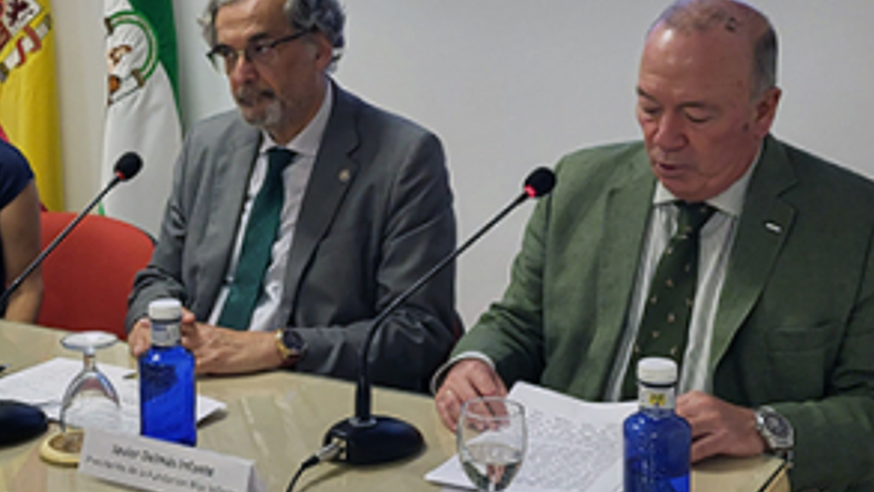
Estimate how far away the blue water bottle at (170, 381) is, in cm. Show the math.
Endpoints: (164, 297), (169, 442)
Real size ≈ 19.3 cm
Size in the image = sqrt((169 - 164)^2 + (442 - 297)^2) = 145 px
Focal length ≈ 1430 px
Distance from the camera = focal length * real size / size in the image = 1430 * 19.3 / 145 = 190.3 cm
